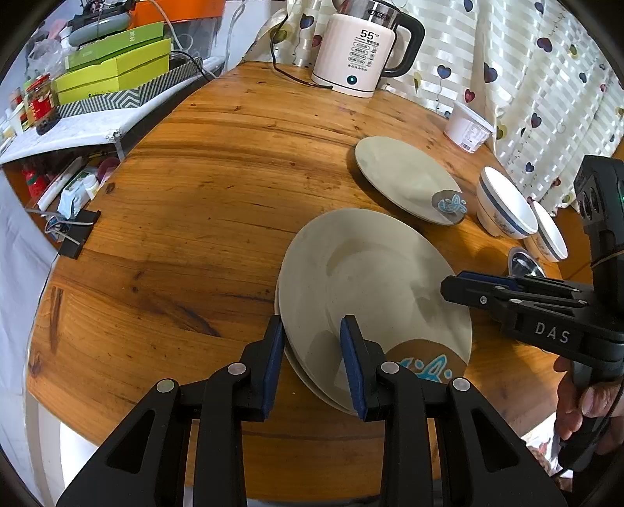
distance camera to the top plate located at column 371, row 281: 6.3 inches
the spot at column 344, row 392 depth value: 4.2 inches
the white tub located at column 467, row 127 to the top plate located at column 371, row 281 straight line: 18.3 inches
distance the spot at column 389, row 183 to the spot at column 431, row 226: 2.6 inches
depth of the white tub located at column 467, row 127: 14.5 inches
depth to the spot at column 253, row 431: 4.3 inches
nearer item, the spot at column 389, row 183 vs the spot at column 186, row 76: the spot at column 389, row 183
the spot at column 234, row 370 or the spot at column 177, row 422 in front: the spot at column 177, row 422
